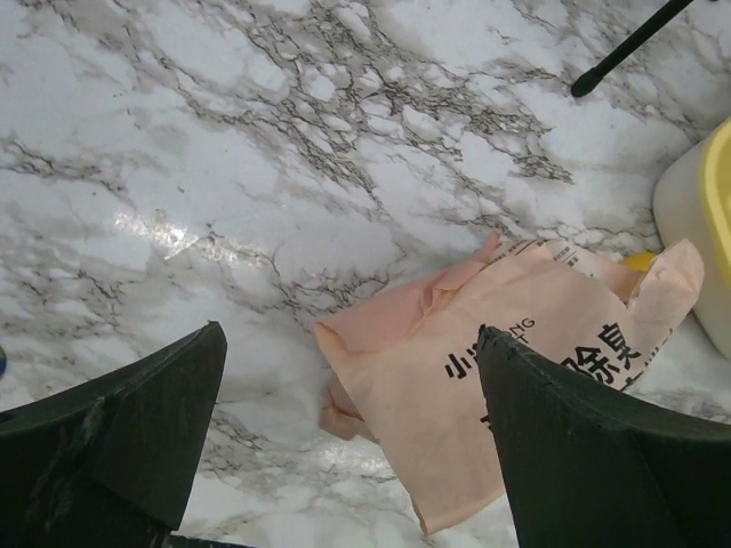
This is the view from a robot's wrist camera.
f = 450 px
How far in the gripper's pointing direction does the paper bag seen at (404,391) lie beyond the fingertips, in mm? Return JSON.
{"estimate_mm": 13}

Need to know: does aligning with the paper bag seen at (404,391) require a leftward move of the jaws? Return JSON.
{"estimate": false}

